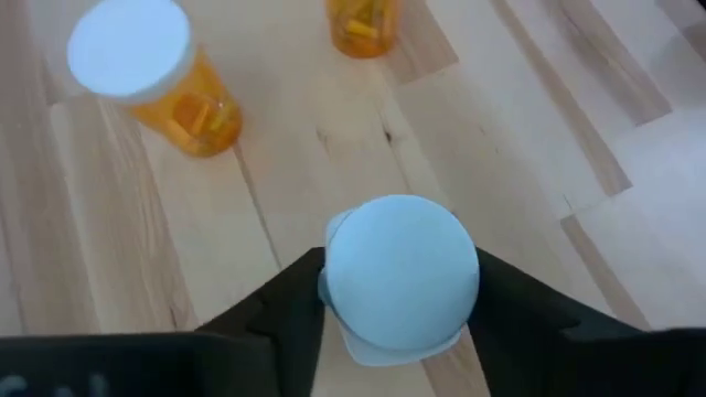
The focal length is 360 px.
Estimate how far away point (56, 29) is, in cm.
21.5
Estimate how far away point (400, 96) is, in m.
0.20
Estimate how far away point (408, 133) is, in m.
0.19
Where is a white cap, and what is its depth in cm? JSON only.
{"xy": [130, 53], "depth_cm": 12.8}
